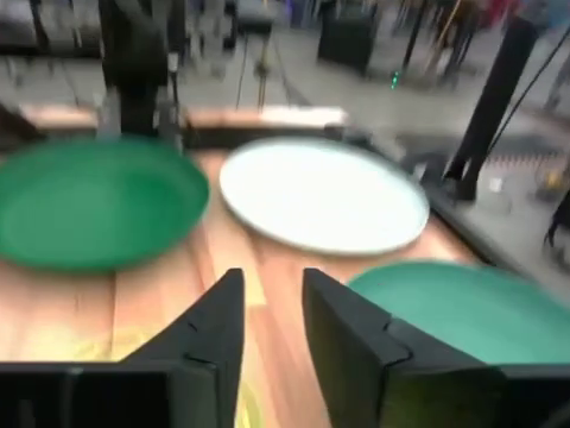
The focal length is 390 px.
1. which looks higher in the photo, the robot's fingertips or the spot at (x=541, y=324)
The robot's fingertips
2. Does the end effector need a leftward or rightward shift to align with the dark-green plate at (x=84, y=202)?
left
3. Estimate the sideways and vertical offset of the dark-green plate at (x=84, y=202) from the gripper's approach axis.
Left by 7.5 in; down by 3.2 in
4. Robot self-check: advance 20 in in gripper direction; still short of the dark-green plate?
No
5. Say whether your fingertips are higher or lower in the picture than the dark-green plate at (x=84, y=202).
Lower
